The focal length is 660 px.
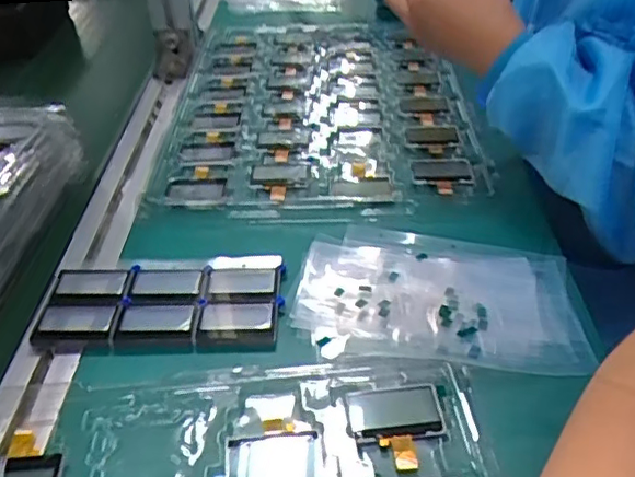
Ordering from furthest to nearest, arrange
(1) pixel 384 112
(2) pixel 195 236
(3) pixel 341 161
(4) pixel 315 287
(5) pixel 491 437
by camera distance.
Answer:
(1) pixel 384 112, (3) pixel 341 161, (2) pixel 195 236, (4) pixel 315 287, (5) pixel 491 437

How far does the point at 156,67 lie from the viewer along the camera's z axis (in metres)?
0.678

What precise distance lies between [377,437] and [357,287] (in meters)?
0.105

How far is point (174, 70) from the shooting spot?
68.0 centimetres

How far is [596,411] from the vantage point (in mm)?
266

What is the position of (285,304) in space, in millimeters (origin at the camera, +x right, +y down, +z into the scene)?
(-20, 40, 399)

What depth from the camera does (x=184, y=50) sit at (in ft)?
2.238

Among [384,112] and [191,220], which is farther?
[384,112]

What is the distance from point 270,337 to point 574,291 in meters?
0.190

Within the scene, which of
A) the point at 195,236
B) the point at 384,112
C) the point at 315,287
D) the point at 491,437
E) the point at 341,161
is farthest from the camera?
the point at 384,112

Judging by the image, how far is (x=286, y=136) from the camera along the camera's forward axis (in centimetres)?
56.6

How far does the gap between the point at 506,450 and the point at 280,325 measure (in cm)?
14.3

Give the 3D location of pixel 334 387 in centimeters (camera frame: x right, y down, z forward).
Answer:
(0.9, 7.9, 34.7)

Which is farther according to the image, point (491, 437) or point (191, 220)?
point (191, 220)

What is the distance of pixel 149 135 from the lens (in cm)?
58.2

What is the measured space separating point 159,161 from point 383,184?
18.3cm

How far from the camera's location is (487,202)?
1.542 feet

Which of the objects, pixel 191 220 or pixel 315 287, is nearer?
pixel 315 287

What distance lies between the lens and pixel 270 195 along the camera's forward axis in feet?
1.624

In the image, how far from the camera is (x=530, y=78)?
1.398ft

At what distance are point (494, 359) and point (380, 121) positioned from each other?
26.8 centimetres

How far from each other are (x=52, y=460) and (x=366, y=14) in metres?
0.637

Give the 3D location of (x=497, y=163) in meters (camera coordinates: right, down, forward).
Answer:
(0.139, -0.058, 0.507)
